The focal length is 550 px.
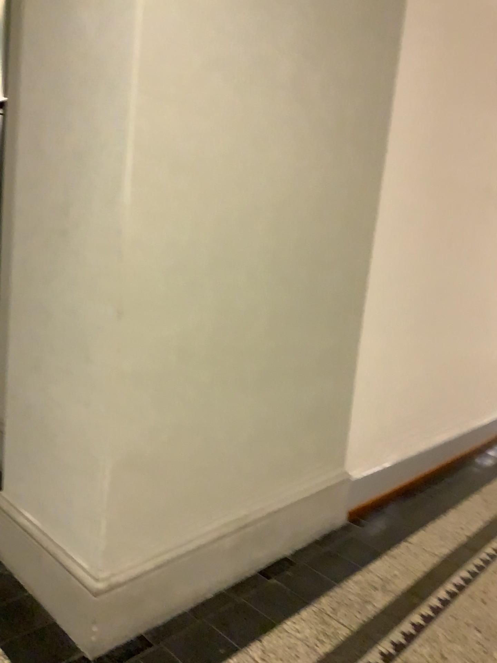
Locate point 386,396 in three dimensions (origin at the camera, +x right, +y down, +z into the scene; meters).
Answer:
(0.76, 0.39, 3.01)

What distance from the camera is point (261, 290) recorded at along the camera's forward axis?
2100mm

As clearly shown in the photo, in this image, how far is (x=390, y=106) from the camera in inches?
99.7

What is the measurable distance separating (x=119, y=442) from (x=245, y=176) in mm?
1004

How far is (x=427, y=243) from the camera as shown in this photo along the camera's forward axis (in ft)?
10.0

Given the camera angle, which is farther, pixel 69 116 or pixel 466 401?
pixel 466 401

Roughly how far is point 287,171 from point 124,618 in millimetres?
1696

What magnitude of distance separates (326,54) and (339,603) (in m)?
2.18

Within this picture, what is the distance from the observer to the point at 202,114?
1.75 m

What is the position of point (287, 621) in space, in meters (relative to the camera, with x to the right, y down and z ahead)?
(0.15, 1.13, 2.09)

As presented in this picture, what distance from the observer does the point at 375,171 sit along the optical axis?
2547 millimetres

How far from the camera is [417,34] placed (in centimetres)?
258

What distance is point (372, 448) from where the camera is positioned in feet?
9.89

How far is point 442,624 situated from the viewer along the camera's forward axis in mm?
2180

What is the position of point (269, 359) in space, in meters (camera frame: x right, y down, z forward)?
(0.09, 0.14, 2.20)

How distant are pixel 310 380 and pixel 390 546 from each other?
38.9 inches

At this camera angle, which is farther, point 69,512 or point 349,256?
point 349,256

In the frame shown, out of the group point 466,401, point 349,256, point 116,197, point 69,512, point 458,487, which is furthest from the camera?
point 466,401

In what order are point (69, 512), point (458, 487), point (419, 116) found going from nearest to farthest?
point (69, 512), point (419, 116), point (458, 487)

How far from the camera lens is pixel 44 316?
2078 millimetres

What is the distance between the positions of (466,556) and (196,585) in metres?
1.43

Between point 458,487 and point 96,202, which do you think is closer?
point 96,202

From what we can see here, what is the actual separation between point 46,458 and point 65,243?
2.68ft
